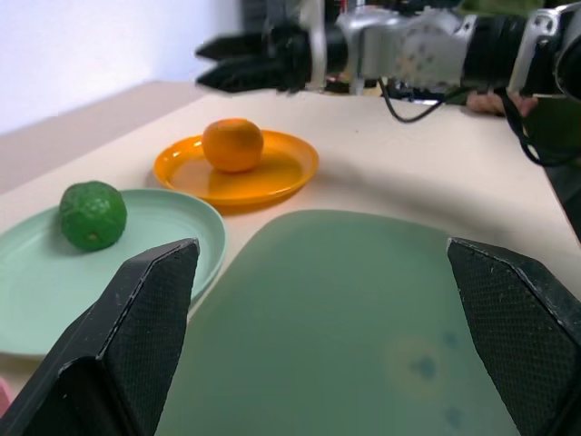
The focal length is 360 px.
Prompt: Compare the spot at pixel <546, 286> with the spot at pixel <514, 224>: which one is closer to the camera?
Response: The spot at pixel <546, 286>.

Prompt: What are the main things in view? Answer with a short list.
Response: two plates, two round fruit-like items, a robot arm, gripper fingers, a table

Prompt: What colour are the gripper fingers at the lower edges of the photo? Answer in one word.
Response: Black

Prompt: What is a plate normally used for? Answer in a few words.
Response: holding or serving food

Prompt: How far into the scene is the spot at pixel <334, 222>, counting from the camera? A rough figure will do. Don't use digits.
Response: Thirty-five centimetres.

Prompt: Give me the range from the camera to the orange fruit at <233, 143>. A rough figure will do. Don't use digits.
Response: Forty-one centimetres.

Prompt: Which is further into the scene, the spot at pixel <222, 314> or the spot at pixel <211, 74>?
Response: The spot at pixel <211, 74>.

